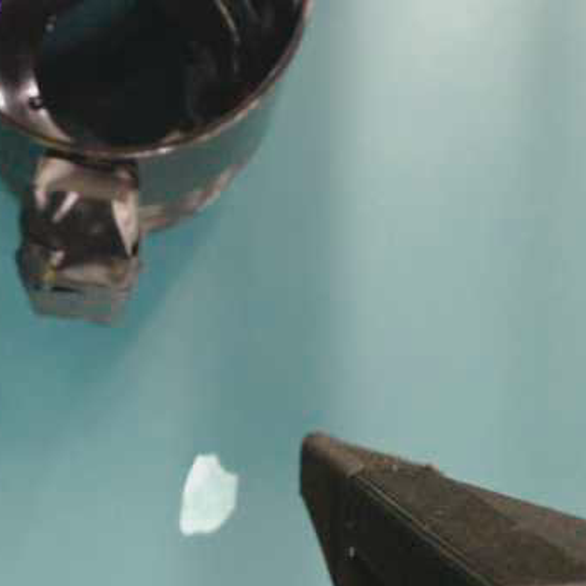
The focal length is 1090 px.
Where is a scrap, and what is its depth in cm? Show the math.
Pixel: (209, 496)
Endpoints: (205, 535), (213, 453)
Apparent span = sqrt((213 - 205)**2 + (535 - 453)**2) = 82 px
Actual span ~ 1.9 cm
Depth = focal length * actual span / apparent span = 1090 * 1.9 / 82 = 25.3 cm
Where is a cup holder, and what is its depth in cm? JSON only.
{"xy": [117, 69], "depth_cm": 25.5}
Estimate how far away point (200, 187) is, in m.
0.23
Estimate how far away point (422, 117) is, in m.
0.27
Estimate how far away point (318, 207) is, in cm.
26.2
